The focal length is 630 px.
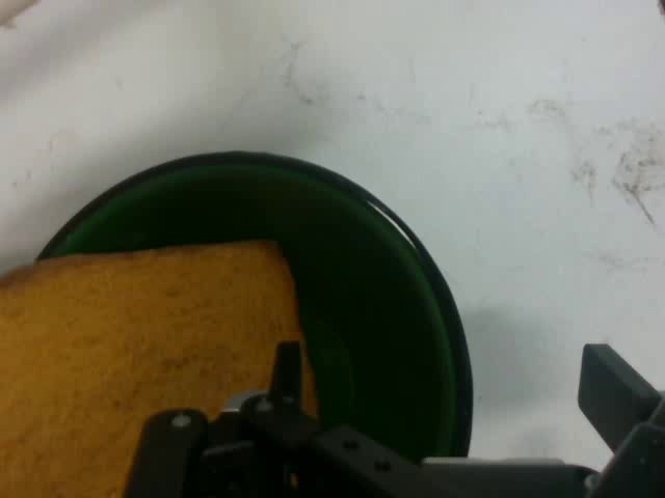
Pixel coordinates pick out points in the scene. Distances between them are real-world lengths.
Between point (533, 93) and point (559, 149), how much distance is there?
0.026 metres

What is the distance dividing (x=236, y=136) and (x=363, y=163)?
0.185 feet

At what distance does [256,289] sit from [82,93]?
13.3 cm

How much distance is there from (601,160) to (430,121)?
7.0 centimetres

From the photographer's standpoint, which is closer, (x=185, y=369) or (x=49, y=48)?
(x=185, y=369)

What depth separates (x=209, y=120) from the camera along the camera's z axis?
0.275 meters

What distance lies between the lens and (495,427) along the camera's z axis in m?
0.248

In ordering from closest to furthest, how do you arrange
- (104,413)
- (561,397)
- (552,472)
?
(552,472), (104,413), (561,397)

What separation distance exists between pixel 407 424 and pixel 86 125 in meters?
0.189

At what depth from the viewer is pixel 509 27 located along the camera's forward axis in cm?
26.8

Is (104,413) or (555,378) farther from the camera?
(555,378)

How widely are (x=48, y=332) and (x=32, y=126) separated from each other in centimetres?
12.6

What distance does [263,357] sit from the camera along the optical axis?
0.215 meters

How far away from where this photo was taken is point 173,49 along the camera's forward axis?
0.282 meters

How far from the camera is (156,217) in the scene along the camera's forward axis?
0.237 meters

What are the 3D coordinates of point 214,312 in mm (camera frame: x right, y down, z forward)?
(-41, 22, 215)

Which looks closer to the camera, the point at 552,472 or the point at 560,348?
the point at 552,472

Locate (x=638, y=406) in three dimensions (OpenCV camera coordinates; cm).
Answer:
(6.8, 3.5, 14.1)

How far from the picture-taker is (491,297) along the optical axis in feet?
0.834

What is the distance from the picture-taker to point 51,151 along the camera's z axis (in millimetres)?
282

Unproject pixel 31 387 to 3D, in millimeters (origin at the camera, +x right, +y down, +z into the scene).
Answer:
(-91, 42, 191)

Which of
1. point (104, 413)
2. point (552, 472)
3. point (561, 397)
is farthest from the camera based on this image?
point (561, 397)

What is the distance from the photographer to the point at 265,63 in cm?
27.6
